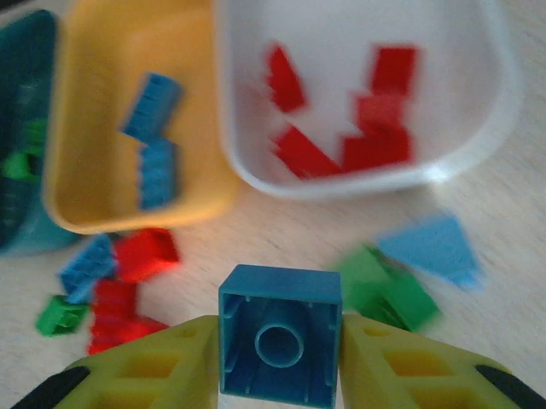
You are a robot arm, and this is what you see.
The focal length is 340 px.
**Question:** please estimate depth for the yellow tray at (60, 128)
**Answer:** About 28.3 centimetres

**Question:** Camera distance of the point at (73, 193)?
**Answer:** About 28.2 centimetres

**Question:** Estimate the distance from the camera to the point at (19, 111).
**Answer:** About 40.3 centimetres

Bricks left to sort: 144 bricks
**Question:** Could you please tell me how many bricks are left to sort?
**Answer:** 144 bricks

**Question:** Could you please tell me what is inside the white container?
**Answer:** Several red toy bricks are in the white container.

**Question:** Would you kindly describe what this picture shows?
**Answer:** A gripper with yellowish fingers holds a blue toy brick above a light surface, with more coloured bricks and blocks lying around and containers holding bricks sorted by colour.

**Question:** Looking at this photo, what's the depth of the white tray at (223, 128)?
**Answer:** About 21.9 centimetres

